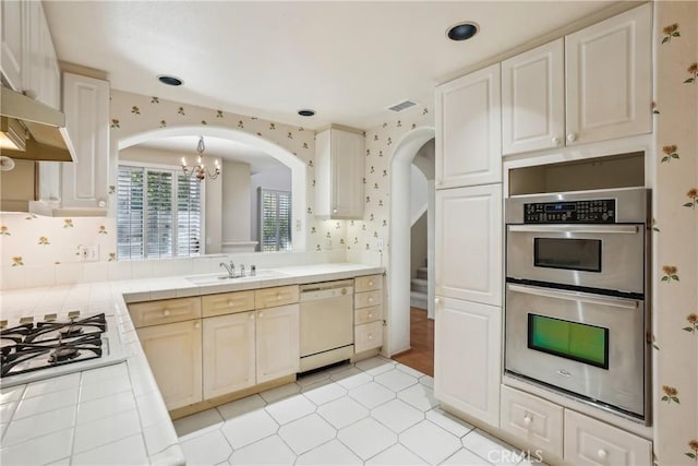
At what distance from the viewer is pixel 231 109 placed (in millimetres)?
2928

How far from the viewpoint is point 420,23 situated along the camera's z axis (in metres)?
1.72

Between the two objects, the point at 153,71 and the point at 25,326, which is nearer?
the point at 25,326

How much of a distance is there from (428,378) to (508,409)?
3.34 ft

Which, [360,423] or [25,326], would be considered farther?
[360,423]

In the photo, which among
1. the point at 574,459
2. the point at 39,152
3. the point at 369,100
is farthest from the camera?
the point at 369,100

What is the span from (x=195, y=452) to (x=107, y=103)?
228 centimetres

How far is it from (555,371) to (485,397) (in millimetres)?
478

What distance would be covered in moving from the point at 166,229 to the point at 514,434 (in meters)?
5.35

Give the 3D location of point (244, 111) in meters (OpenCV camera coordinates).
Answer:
(-0.92, -1.07, 2.99)

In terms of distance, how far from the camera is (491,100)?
79.7 inches

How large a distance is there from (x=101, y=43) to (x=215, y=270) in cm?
177

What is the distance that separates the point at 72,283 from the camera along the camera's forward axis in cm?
235

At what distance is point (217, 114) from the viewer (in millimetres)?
2939

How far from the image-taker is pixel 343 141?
3430 millimetres

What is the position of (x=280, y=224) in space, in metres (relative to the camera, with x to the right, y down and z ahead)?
(-1.50, -0.19, 7.41)

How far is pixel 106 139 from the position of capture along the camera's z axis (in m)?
2.25

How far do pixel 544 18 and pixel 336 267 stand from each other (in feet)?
7.91

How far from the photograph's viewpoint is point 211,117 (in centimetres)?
291

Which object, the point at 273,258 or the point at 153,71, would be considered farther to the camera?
the point at 273,258

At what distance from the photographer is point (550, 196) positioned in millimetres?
1770

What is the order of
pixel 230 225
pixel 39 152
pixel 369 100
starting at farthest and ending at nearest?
pixel 230 225
pixel 369 100
pixel 39 152

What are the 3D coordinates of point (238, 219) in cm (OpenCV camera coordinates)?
(-205, -24, 625)
